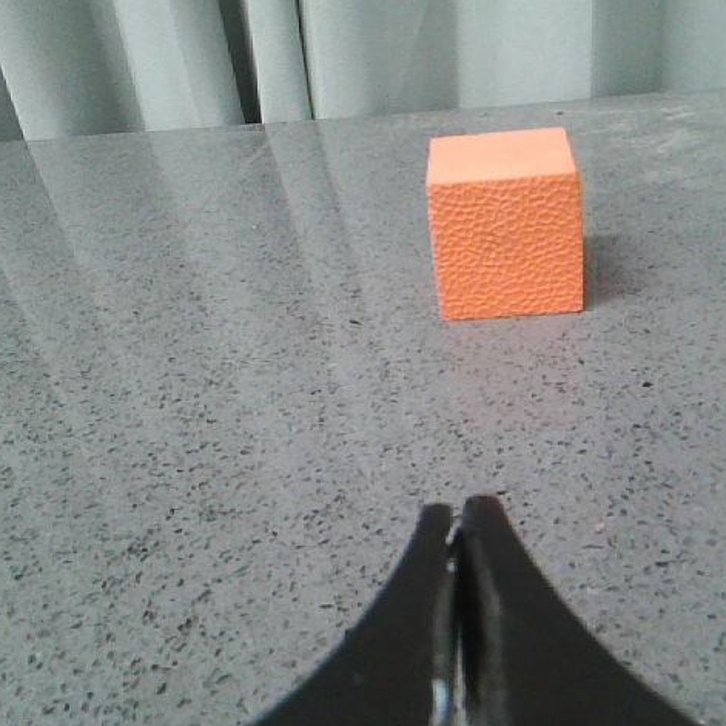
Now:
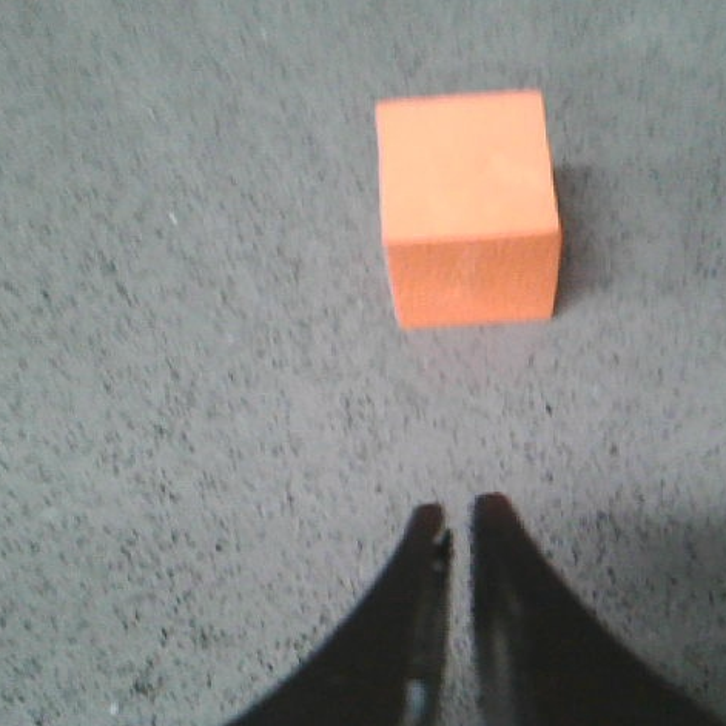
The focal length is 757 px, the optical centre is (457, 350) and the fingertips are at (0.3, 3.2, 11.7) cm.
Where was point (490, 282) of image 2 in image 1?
[523, 252]
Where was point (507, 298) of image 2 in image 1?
[539, 276]
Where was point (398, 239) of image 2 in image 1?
[439, 183]
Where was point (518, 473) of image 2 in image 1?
[550, 400]
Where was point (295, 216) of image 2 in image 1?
[358, 268]
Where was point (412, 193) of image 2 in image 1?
[454, 165]
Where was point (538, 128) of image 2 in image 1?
[563, 139]
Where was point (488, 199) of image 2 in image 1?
[518, 163]
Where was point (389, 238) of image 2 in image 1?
[432, 184]
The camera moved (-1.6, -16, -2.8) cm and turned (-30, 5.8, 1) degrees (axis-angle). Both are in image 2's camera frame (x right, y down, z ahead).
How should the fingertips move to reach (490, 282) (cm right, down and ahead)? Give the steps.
Same point in image 1: (523, 252)
Lens distortion: small
Without the rotation = (523, 252) rotated by (30, -5.8, -1) degrees = (445, -228)
Shift in y = -228 - 282 = -510 px
Pixels from centre = -228 - 350 = -578 px
Depth = (focal length · move down - pixels from centre · move ahead) / shift = (757 · (-16) - (-578) · (-2.8)) / (-510) = (-12112 - 1618.4) / (-510) = -13730.4 / (-510) = 26.9 cm
Right of the camera = (x - centre x) · depth / focal length = (490 - 457) · 26.9 / 757 = 1.2 cm
Down from the camera = (y - centre y) · depth / focal length = (282 - 350) · 26.9 / 757 = -2.4 cm
From the fingertips = (right, down, depth) - fingertips = (1.2, -2.4, 26.9) - (0.3, 3.2, 11.7) = (0.9, -5.6, 15.2) cm
Between the fingers? no
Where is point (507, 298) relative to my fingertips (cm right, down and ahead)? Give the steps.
Same point in image 1: (539, 276)
Lens distortion: small
Without the rotation = (539, 276) rotated by (30, -5.8, -1) degrees = (464, -191)
Shift in y = -191 - 298 = -489 px
Pixels from centre = -191 - 350 = -541 px
Depth = (focal length · move down - pixels from centre · move ahead) / shift = (757 · (-16) - (-541) · (-2.8)) / (-489) = (-12112 - 1514.8) / (-489) = -13626.8 / (-489) = 27.9 cm
Right of the camera = (x - centre x) · depth / focal length = (507 - 457) · 27.9 / 757 = 1.8 cm
Down from the camera = (y - centre y) · depth / focal length = (298 - 350) · 27.9 / 757 = -1.9 cm
From the fingertips = (right, down, depth) - fingertips = (1.8, -1.9, 27.9) - (0.3, 3.2, 11.7) = (1.5, -5.1, 16.2) cm
Between the fingers? no
